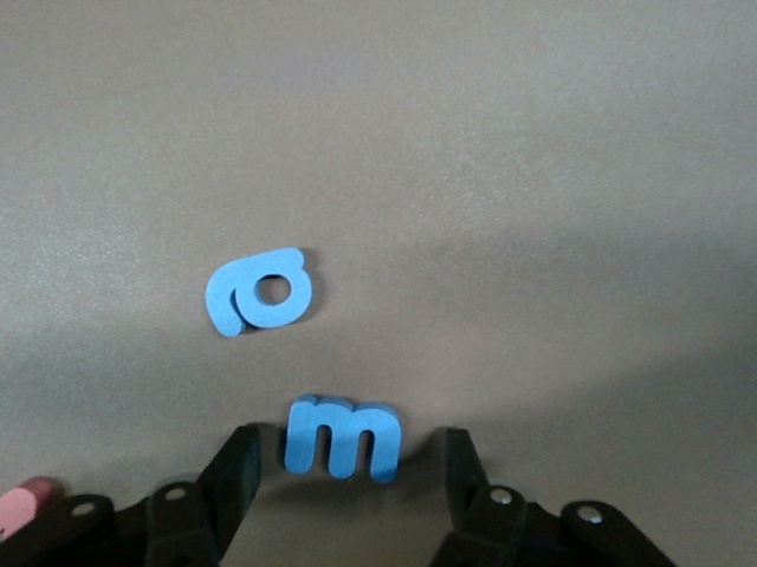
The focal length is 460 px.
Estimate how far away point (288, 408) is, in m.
0.152
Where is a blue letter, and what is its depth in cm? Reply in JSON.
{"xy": [309, 414], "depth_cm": 14.6}
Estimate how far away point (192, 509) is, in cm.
10.5
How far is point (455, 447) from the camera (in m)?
0.141
